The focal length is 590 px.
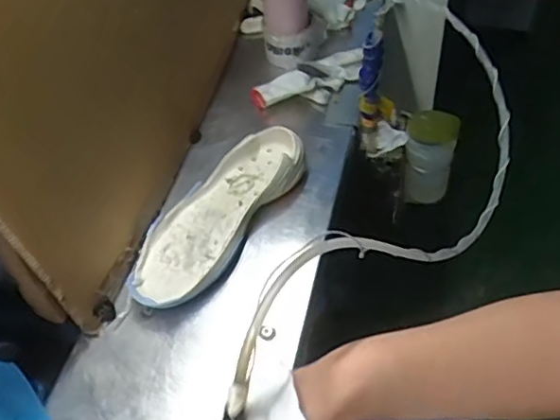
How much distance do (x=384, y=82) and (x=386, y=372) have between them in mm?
1010

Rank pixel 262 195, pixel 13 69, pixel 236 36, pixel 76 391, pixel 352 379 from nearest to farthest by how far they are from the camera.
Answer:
pixel 352 379
pixel 13 69
pixel 76 391
pixel 262 195
pixel 236 36

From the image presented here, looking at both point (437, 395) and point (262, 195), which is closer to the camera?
point (437, 395)

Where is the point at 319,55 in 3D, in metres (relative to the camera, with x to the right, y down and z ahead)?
(0.061, -0.240, 0.917)

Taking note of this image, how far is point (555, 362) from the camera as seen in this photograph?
13.75 inches

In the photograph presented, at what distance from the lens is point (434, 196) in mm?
924

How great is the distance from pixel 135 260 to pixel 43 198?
0.177 m

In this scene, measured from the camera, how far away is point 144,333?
2.132 feet

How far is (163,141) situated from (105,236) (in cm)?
16.4

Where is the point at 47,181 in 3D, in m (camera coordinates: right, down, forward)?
(-0.212, -0.026, 0.553)

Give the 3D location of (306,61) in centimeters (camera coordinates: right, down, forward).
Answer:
(4.2, -22.9, 91.0)

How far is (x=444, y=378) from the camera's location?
0.335 metres

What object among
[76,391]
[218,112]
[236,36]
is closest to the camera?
[76,391]

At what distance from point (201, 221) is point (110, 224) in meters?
0.111

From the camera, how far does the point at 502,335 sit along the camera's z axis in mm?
353

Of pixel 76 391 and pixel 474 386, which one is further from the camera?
pixel 76 391

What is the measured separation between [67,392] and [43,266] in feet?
0.505

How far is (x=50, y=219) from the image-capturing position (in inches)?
21.92

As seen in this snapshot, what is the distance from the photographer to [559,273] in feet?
4.987

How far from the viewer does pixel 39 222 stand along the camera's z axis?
540mm

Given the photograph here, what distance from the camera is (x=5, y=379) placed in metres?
0.359

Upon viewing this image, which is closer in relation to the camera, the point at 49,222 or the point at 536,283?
the point at 49,222

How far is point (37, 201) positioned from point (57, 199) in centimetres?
3.0
